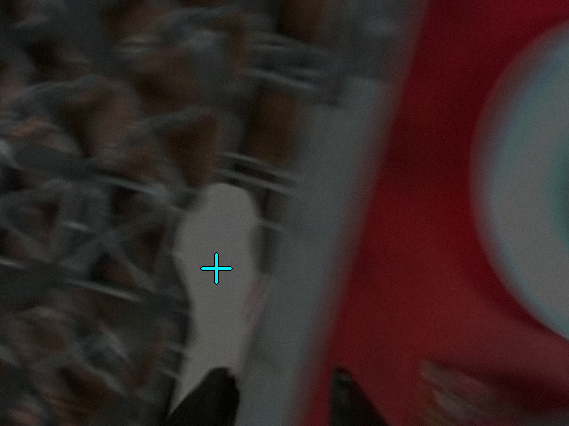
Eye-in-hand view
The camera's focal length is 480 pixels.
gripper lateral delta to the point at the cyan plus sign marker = left: 29 mm
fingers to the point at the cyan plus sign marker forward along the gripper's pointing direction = 113 mm
